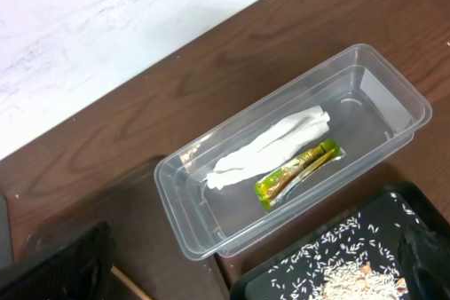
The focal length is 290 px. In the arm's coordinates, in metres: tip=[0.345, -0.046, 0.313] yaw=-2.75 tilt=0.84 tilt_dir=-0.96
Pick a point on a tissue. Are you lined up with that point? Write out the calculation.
Tissue: at (269, 146)
Where the gripper would land if lowered straight down: (310, 255)
Offset right in the picture ≈ -0.048 m
Offset up in the picture ≈ 0.146 m
Picture right, in the arm's axes = (cos(yaw), sin(yaw)) = (cos(-2.75), sin(-2.75)) = (-0.924, -0.382)
Picture up, in the arm's axes = (-sin(yaw), cos(yaw)) = (0.382, -0.924)
Move = offset right * picture right + offset up * picture up = -0.048 * (-0.924, -0.382) + 0.146 * (0.382, -0.924) = (0.100, -0.117) m
New position = tip + move = (0.345, -0.046) + (0.100, -0.117) = (0.445, -0.163) m
Distance to move = sqrt(0.100^2 + (-0.117)^2) = 0.154 m
Lined up (within 0.02 m)? 0.154 >= 0.02, so no
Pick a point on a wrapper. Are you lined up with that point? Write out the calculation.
Wrapper: at (296, 170)
Where the gripper would land if lowered straight down: (310, 255)
Offset right in the picture ≈ -0.012 m
Offset up in the picture ≈ 0.110 m
Picture right, in the arm's axes = (cos(yaw), sin(yaw)) = (cos(-2.75), sin(-2.75)) = (-0.924, -0.382)
Picture up, in the arm's axes = (-sin(yaw), cos(yaw)) = (0.382, -0.924)
Move = offset right * picture right + offset up * picture up = -0.012 * (-0.924, -0.382) + 0.110 * (0.382, -0.924) = (0.053, -0.097) m
New position = tip + move = (0.345, -0.046) + (0.053, -0.097) = (0.398, -0.143) m
Distance to move = sqrt(0.053^2 + (-0.097)^2) = 0.111 m
Lined up (within 0.02 m)? 0.111 >= 0.02, so no
